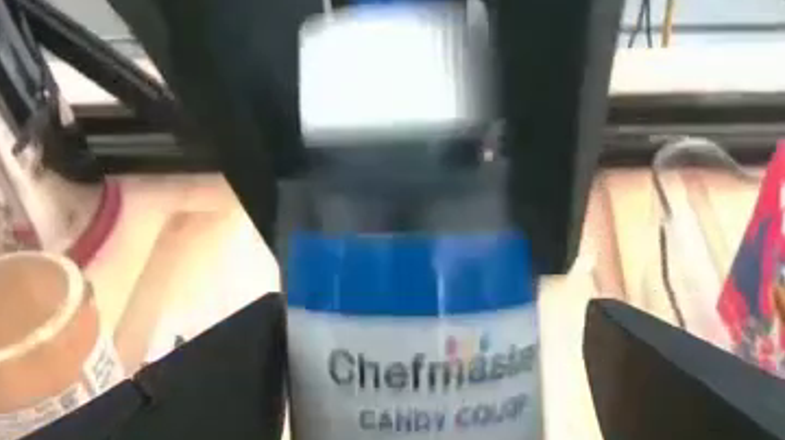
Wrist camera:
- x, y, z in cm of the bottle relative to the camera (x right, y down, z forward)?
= (0.2, 0.6, 8.1)
